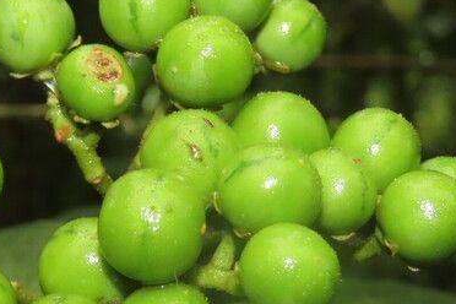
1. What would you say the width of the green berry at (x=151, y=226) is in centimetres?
0.9 centimetres
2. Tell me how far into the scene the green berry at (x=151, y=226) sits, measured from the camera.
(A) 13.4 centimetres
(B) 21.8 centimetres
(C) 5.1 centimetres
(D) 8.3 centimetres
(A) 13.4 centimetres
